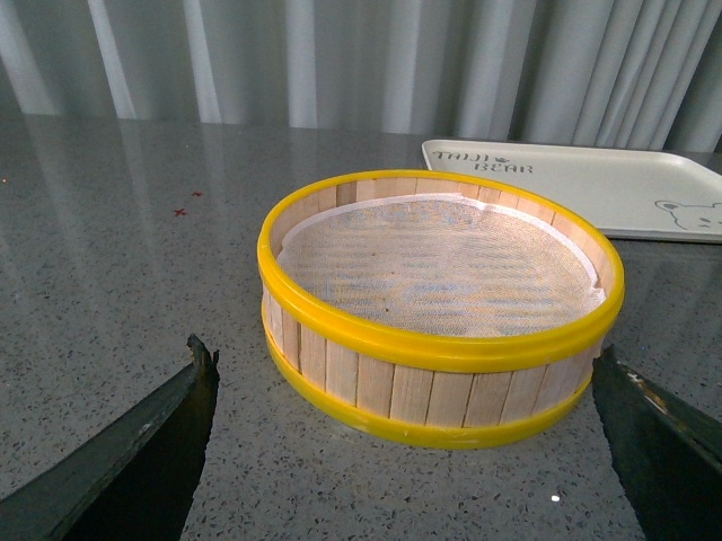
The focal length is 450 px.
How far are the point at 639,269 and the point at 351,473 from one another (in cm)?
32.5

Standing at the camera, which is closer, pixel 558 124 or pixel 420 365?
pixel 420 365

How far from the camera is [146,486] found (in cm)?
7.2

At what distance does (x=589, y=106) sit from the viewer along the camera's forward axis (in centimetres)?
70.0

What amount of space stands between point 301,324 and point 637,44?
70.1 centimetres

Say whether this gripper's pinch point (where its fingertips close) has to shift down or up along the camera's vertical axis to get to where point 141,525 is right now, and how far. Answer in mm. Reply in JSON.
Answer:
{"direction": "down", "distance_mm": 19}

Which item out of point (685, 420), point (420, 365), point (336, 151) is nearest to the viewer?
point (685, 420)

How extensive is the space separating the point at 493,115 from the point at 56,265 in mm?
630

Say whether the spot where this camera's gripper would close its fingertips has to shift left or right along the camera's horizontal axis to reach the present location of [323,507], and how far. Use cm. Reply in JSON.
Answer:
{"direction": "left", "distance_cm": 2.6}

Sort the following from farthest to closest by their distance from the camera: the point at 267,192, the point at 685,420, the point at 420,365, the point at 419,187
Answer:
the point at 267,192 → the point at 419,187 → the point at 420,365 → the point at 685,420

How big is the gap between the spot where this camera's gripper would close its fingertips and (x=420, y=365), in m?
0.100

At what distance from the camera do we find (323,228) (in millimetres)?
347

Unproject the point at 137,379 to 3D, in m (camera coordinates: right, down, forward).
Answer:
(-0.129, 0.059, 0.257)

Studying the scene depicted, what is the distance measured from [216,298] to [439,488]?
8.00 inches

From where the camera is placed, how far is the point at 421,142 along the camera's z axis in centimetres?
69.5

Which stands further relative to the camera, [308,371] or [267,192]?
[267,192]

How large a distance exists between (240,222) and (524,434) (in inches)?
12.33

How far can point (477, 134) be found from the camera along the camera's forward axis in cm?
73.9

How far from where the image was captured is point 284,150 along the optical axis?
2.076ft

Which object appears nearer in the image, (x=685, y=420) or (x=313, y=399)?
(x=685, y=420)

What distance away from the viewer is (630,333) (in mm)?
319

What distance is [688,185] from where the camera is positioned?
23.18 inches

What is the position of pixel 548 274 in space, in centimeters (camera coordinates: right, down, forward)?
(13.3, -0.2, 31.9)

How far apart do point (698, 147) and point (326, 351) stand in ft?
2.667

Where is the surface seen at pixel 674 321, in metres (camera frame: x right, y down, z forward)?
(0.234, 0.033, 0.333)

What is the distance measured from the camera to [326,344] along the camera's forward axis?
217 mm

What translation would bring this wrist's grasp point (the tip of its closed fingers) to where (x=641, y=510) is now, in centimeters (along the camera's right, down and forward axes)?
(4.4, 2.3, -1.7)
